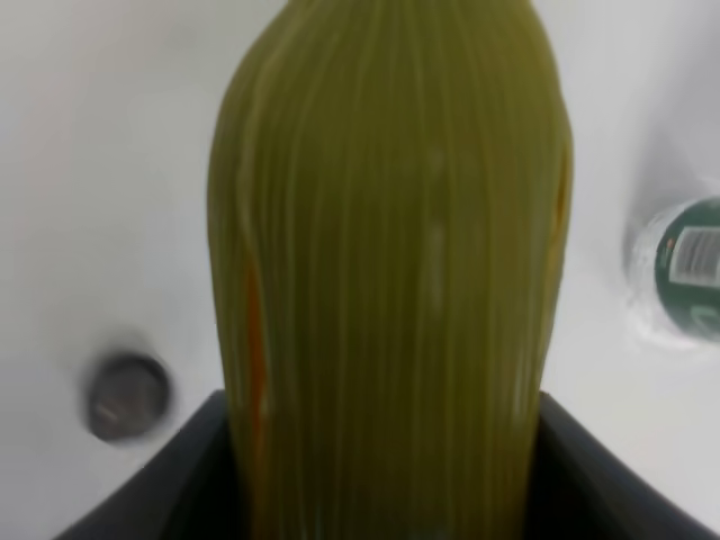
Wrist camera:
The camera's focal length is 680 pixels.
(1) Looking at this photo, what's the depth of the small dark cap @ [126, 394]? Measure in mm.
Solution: 271 mm
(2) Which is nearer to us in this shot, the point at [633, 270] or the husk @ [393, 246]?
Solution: The husk @ [393, 246]
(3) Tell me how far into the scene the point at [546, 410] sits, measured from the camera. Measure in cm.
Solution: 10.9 cm
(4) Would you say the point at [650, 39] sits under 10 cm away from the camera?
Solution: No
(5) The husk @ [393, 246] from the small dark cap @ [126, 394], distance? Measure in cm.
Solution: 21.7 cm
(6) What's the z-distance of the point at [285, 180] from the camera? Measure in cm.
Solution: 8.6 cm
